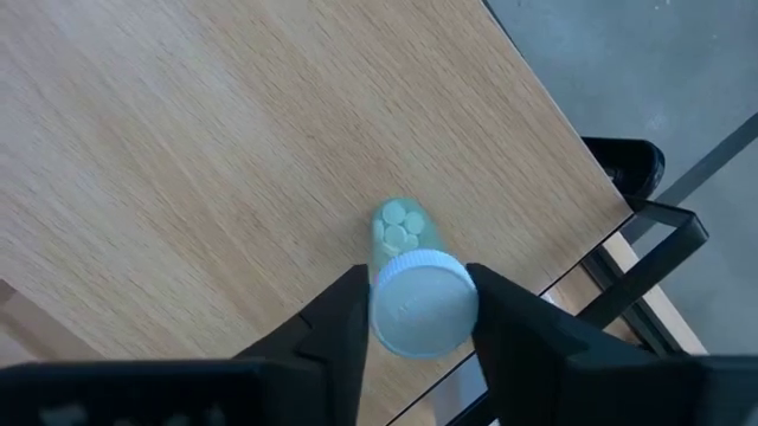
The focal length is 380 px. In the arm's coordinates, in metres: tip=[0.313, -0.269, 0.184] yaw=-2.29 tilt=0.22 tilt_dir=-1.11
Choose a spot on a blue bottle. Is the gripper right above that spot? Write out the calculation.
Blue bottle: pixel (423, 310)
Spot straight below the gripper: (424, 278)
Offset right in the picture ≈ -0.005 m
Offset up in the picture ≈ 0.000 m
Picture right, in the arm's axes = (cos(yaw), sin(yaw)) = (cos(-2.29), sin(-2.29)) = (-0.659, -0.752)
Picture up, in the arm's axes = (-sin(yaw), cos(yaw)) = (0.752, -0.659)
Move = offset right × picture right + offset up × picture up = -0.005 × (-0.659, -0.752) + 0.000 × (0.752, -0.659) = (0.003, 0.004) m
Goal = tip + move = (0.313, -0.269) + (0.003, 0.004) = (0.316, -0.265) m
Length of the move = √(0.003² + 0.004²) = 0.005 m
Lined up (within 0.02 m)? 0.005 < 0.02, so yes
